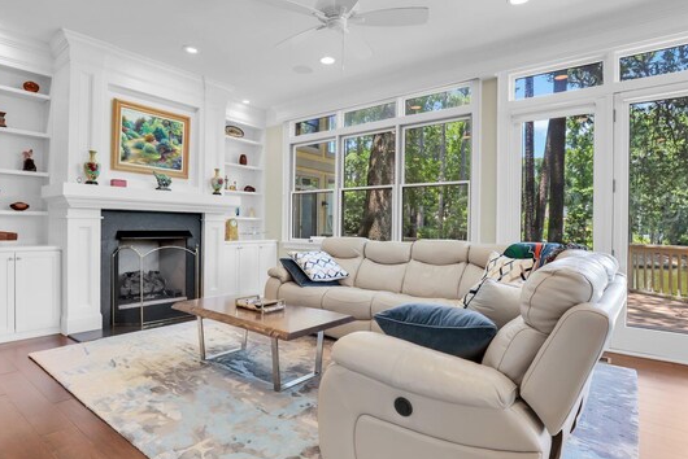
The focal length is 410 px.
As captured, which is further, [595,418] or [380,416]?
[595,418]

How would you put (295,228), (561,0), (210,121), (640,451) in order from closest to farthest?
(640,451)
(561,0)
(210,121)
(295,228)

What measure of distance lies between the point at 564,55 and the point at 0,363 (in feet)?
18.2

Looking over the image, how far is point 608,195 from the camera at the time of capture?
391 cm

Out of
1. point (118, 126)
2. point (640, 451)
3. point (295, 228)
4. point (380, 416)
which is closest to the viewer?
point (380, 416)

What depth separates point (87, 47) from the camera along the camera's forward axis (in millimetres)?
3989

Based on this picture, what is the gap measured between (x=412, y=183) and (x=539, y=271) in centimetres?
391

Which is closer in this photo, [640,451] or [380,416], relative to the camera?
[380,416]

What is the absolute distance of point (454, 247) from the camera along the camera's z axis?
400 centimetres

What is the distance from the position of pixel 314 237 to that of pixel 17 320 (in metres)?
3.64

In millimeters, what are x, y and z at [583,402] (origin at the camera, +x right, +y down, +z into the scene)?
(1297, 944, 2326)

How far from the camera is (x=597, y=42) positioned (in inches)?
154

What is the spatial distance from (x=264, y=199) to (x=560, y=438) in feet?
18.8

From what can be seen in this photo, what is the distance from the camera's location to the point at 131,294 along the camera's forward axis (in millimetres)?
4636

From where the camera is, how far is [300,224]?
20.9 ft

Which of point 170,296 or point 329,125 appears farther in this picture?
point 329,125

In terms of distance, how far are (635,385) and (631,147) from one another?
2.09 meters

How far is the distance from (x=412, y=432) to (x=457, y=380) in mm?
274

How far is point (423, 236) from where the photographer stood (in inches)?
203

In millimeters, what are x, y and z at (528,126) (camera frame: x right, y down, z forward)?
(1894, -1063, 4391)

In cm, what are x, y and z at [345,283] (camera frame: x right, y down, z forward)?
(1, 58, 440)

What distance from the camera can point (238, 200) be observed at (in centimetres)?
535

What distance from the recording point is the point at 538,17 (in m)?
3.76
